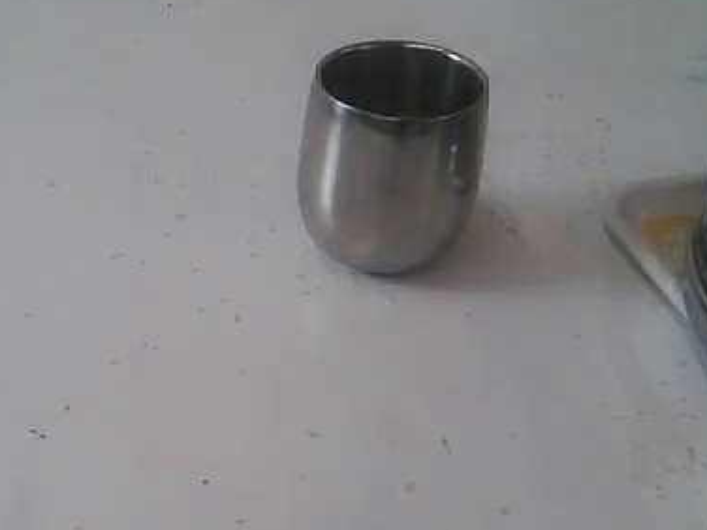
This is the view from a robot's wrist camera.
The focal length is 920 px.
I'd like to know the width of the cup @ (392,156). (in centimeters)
It's about 7.6 cm across.
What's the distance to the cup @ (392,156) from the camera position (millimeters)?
I'd estimate 361 mm.
